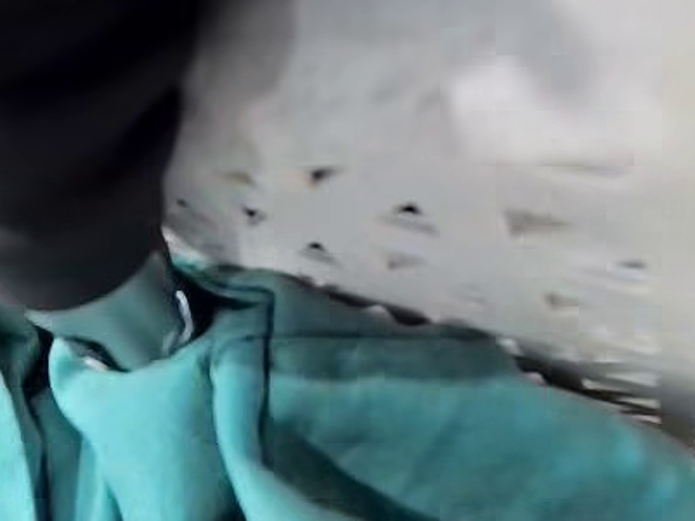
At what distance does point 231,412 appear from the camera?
0.09 metres

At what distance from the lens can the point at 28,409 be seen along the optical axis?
0.13 meters

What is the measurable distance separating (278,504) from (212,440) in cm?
1.5

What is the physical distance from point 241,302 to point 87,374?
0.03 meters

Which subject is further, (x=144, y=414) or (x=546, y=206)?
(x=144, y=414)

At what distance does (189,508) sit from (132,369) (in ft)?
0.09

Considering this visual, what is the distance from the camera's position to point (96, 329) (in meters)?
0.09

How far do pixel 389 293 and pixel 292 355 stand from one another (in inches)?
0.77

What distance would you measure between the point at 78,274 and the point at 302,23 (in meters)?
0.05

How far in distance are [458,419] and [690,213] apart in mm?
48

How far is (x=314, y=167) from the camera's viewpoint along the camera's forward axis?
0.235ft

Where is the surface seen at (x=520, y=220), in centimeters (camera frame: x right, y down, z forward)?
(2.1, -0.5, 6.8)

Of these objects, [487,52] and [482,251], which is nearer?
[487,52]

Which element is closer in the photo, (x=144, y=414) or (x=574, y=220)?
(x=574, y=220)

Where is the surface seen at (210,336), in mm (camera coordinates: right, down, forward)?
(-24, 13, 92)

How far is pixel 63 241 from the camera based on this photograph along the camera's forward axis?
0.08 meters

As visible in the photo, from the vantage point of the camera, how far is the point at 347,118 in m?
0.06

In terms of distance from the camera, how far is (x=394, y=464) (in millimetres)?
91

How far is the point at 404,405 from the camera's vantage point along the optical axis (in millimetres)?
91

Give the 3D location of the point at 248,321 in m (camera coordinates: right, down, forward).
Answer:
(-0.017, 0.011, 0.094)

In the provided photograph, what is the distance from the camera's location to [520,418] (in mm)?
93
